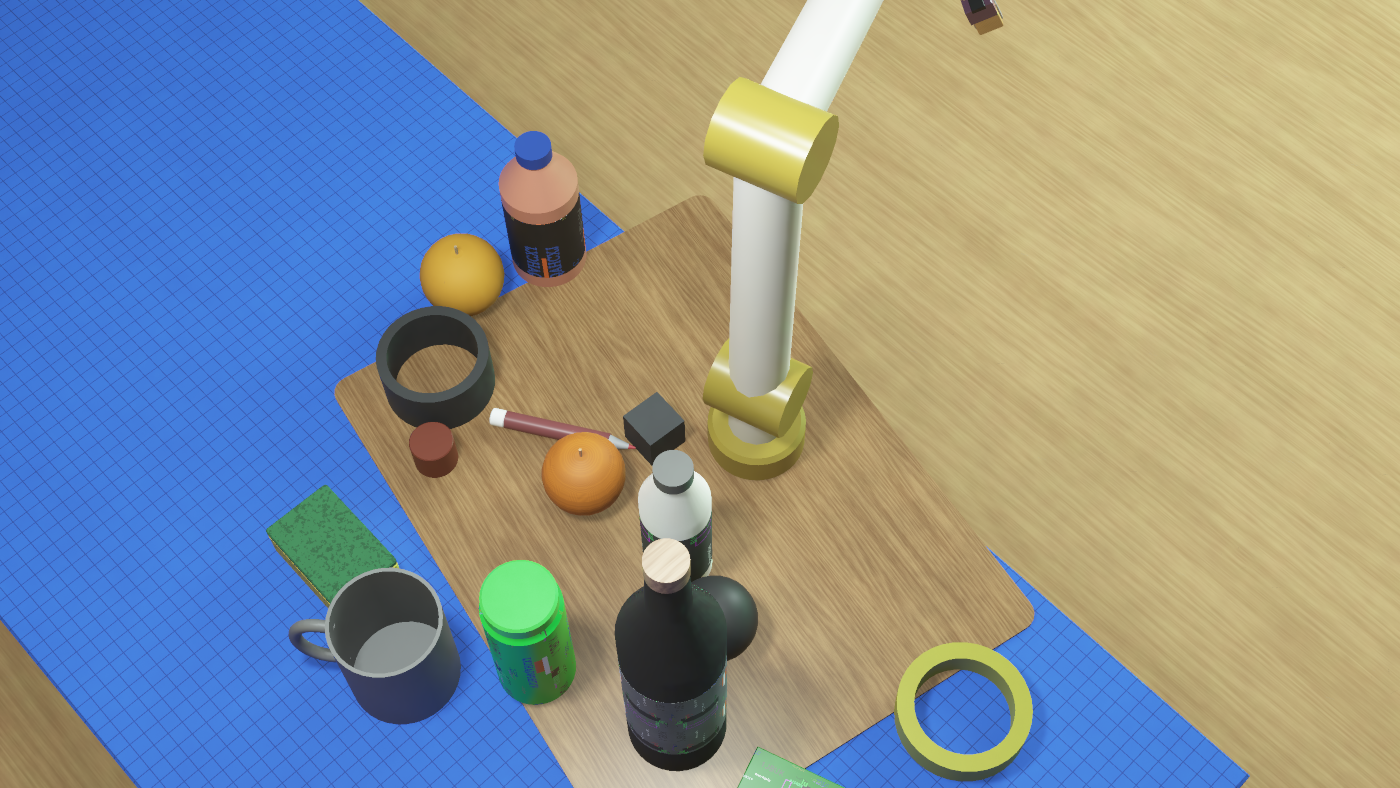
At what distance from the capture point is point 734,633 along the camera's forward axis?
1.321 metres

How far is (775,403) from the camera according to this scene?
1352 millimetres

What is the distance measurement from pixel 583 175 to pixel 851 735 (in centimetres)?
157.1

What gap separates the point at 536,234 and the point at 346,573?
1.064ft

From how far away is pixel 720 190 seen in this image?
8.983 feet

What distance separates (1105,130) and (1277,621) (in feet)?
2.786

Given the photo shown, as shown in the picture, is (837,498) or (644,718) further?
(837,498)

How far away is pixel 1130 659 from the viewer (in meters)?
2.346

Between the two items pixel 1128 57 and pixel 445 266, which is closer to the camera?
pixel 445 266

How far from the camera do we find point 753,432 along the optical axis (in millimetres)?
1406

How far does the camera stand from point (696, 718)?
4.042ft

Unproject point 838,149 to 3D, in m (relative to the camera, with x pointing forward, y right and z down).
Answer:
(2.775, 0.219, -0.387)

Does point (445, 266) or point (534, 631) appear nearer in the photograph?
point (534, 631)

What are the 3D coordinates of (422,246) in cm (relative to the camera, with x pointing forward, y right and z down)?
(156.9, -24.9, -13.2)

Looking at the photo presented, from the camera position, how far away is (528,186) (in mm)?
1436

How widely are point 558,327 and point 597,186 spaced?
1.252 metres

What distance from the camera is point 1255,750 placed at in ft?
7.485
